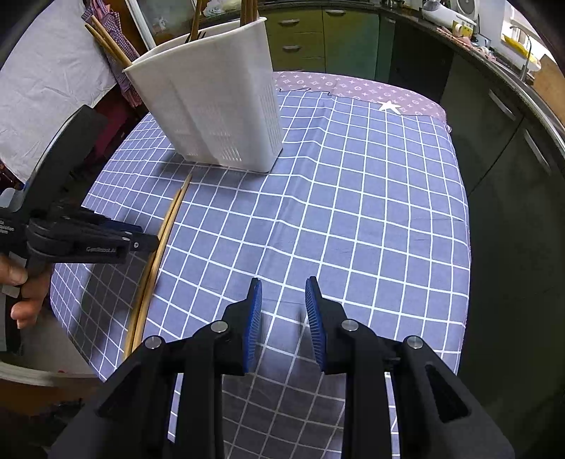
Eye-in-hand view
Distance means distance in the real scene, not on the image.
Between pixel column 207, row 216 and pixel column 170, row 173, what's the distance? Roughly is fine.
107 mm
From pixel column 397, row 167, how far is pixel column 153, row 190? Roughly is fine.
311 mm
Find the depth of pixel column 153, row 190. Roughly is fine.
258 mm
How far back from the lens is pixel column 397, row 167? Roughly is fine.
218 mm
